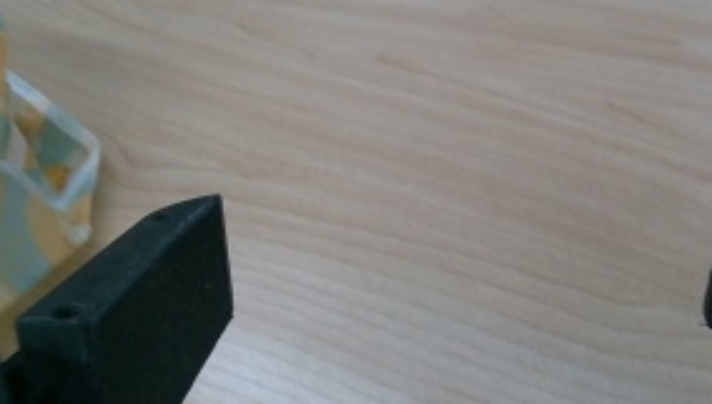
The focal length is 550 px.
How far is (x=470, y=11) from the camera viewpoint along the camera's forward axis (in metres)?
0.295

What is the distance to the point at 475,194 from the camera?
0.701 ft

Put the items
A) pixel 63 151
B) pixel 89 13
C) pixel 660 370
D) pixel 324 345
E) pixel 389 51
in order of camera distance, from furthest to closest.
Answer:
pixel 89 13
pixel 389 51
pixel 63 151
pixel 324 345
pixel 660 370

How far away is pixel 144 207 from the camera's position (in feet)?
0.788

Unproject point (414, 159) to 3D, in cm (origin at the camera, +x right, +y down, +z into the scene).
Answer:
(2.6, -1.8, 23.2)

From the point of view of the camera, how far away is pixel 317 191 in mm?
230

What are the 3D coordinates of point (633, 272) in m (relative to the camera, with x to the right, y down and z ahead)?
(0.096, 0.025, 0.180)

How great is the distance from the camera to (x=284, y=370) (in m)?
0.182

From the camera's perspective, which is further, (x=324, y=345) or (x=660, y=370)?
(x=324, y=345)

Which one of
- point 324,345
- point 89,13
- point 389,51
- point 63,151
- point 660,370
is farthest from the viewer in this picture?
point 89,13

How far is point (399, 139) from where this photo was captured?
24.1 centimetres

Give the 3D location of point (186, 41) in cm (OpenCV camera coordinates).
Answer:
(-9.4, -9.1, 31.8)

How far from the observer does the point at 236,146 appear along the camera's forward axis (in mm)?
255

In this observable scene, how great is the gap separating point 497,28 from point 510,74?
1.54 inches

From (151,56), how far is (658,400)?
0.292 metres

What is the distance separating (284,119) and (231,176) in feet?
0.130

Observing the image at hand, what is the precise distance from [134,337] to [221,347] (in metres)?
0.126

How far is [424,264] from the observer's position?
198 mm

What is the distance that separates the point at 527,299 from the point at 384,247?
56 mm

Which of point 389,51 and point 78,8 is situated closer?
point 389,51

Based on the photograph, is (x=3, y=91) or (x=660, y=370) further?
(x=3, y=91)

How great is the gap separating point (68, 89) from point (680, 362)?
1.017ft

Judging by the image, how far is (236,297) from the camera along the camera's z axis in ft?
0.668
